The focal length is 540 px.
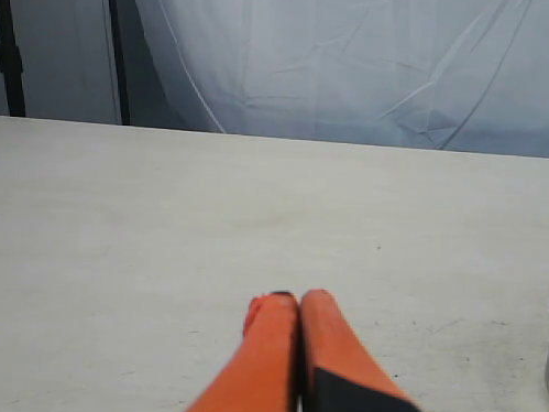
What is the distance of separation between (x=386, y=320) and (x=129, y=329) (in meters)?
0.182

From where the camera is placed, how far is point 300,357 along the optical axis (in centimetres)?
10.0

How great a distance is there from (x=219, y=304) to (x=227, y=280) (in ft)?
0.092

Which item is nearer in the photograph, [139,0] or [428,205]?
[428,205]

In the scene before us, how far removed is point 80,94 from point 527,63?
778mm

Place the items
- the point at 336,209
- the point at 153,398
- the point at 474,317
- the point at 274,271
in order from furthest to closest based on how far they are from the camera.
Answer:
the point at 336,209 → the point at 274,271 → the point at 474,317 → the point at 153,398

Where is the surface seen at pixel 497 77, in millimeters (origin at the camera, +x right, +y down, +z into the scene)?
(279, -160, 668)

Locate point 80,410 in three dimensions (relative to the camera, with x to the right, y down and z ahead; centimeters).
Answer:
(-11.1, 11.8, 32.3)

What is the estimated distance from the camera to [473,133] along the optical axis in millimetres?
707

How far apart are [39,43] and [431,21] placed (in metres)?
0.704

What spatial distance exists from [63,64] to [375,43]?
0.625 m

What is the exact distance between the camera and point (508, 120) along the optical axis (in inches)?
27.34

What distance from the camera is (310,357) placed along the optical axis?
3.61 inches

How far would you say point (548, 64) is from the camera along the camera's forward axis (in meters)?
0.656

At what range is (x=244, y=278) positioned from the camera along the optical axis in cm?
43.1

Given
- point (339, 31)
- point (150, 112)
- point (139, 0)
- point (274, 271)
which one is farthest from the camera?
point (150, 112)

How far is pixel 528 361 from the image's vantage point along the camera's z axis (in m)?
0.368

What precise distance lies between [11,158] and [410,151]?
0.451 meters

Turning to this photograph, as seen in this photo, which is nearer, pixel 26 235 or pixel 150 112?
pixel 26 235

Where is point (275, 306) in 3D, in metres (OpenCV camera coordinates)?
(0.000, 0.020, 0.106)

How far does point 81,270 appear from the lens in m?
0.432

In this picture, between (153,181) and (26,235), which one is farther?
(153,181)

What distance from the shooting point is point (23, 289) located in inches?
16.17
